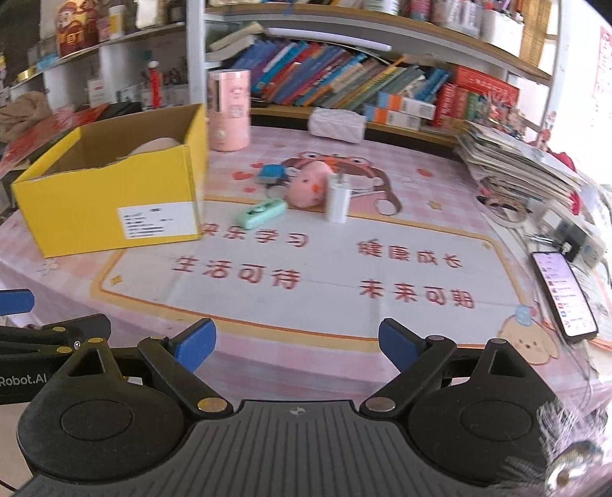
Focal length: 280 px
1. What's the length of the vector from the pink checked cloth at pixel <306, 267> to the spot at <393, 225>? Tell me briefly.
Around 0.148 m.
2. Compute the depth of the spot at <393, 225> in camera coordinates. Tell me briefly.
It's roughly 0.366 m from the lens.
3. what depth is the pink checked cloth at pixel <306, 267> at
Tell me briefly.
Its depth is about 0.296 m.
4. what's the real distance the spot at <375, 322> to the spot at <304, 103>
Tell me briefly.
My estimate is 0.641 m.
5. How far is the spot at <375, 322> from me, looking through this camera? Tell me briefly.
The depth is 0.249 m.
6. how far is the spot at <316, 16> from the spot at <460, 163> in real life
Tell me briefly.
That's roughly 0.529 m.
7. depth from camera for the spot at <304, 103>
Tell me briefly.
Somewhere near 0.687 m.
